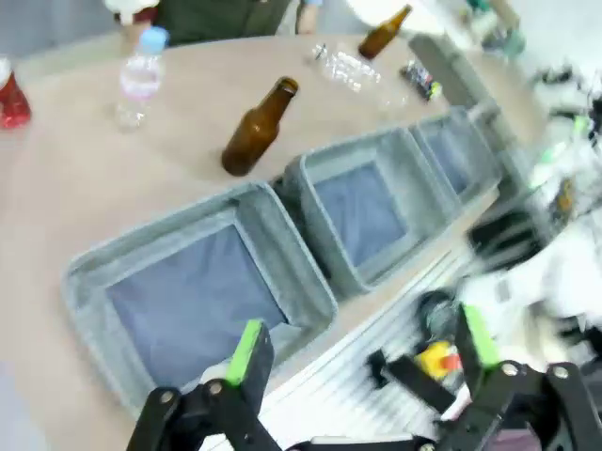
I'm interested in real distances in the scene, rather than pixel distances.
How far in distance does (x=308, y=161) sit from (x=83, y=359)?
1.362ft

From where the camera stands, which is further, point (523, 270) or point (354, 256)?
point (523, 270)

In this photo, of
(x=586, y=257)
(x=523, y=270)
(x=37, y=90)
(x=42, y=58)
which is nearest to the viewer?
(x=37, y=90)

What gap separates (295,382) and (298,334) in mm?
193

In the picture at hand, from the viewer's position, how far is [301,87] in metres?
0.659

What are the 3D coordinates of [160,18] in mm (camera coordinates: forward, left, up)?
(599, 308, 465)

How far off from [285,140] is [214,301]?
311mm

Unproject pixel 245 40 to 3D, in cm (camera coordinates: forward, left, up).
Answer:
(62.7, 11.5, 39.4)

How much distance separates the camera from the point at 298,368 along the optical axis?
484mm

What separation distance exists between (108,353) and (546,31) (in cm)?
309.3

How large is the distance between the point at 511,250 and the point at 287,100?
2.047 meters

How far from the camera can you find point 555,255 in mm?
681

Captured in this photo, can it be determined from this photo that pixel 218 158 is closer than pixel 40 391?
No

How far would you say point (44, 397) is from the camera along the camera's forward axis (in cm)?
28.9

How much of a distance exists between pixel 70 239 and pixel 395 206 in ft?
1.872

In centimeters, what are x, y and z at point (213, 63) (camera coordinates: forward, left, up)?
(56.9, 16.4, 31.2)

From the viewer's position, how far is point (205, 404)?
0.297ft

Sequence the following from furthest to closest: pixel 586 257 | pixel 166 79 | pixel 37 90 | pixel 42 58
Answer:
pixel 42 58
pixel 586 257
pixel 166 79
pixel 37 90

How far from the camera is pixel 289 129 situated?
608 mm

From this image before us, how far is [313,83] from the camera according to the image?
0.682 m

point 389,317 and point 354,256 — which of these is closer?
point 354,256

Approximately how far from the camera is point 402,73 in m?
0.868

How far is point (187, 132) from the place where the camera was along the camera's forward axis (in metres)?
0.503
